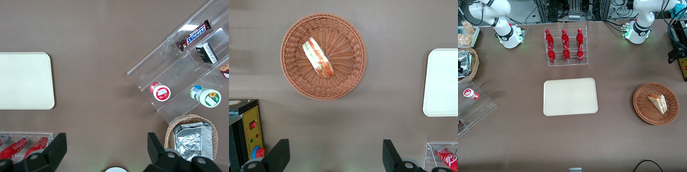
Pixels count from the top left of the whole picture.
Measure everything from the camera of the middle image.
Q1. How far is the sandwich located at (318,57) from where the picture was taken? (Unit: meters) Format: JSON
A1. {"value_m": 0.49}

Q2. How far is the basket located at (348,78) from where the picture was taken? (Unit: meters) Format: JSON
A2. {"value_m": 0.59}

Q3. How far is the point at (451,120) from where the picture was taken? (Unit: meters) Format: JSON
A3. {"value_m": 0.63}

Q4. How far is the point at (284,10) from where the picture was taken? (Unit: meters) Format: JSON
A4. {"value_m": 0.58}

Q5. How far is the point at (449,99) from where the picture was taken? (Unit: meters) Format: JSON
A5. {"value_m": 0.61}

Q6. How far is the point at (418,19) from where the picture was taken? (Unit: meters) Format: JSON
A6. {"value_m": 0.56}

